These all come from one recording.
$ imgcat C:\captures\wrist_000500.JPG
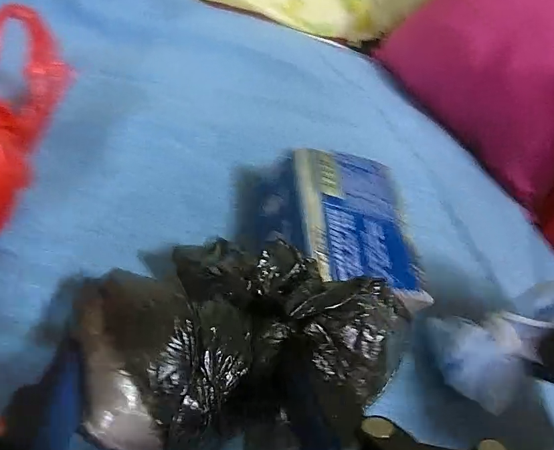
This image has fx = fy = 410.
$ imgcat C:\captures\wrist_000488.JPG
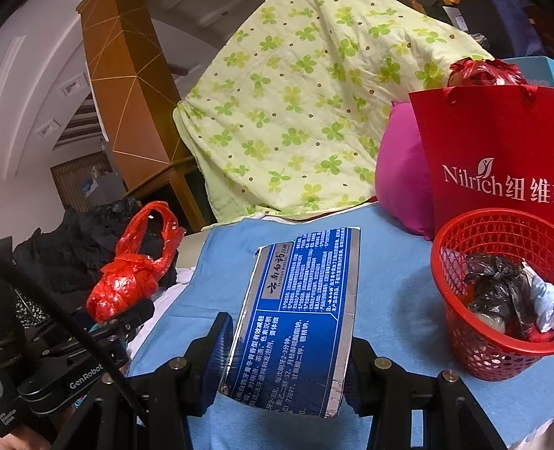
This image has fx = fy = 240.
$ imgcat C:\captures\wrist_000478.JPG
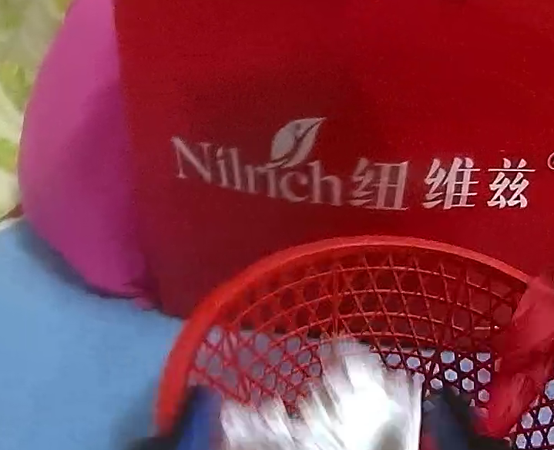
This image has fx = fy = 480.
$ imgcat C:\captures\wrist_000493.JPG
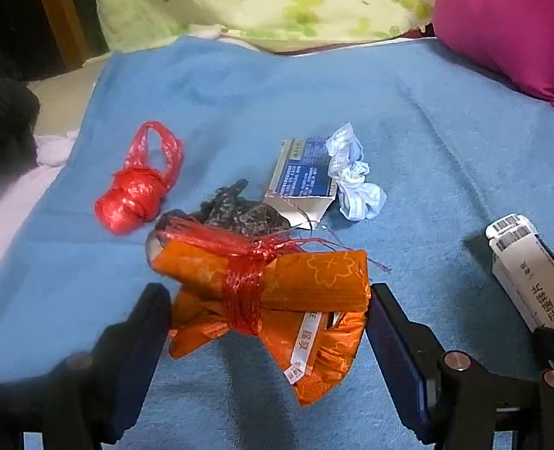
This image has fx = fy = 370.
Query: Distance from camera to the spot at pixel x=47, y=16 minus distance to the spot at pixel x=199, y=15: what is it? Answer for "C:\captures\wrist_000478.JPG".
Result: About 0.411 metres further away.
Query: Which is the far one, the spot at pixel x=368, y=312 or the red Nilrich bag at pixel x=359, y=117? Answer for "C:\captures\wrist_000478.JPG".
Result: The spot at pixel x=368, y=312 is more distant.
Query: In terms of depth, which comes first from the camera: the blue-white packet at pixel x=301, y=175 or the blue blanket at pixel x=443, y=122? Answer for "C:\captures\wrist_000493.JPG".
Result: The blue-white packet.
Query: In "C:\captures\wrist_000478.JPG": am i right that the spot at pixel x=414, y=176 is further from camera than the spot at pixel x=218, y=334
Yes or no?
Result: yes
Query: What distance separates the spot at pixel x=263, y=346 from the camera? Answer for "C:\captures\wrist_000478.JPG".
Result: Roughly 0.277 metres.
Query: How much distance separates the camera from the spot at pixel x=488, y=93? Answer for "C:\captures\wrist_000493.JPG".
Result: Close to 0.427 metres.
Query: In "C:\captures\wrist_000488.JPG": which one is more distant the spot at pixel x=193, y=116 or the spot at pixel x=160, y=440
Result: Farther: the spot at pixel x=193, y=116
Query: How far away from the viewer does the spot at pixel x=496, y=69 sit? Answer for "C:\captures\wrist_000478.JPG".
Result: Around 0.242 metres.
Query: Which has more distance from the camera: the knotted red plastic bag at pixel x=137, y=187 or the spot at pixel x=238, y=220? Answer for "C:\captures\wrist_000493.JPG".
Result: That would be the knotted red plastic bag at pixel x=137, y=187.
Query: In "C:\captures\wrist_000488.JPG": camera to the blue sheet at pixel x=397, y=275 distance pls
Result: It's roughly 0.413 metres from the lens.
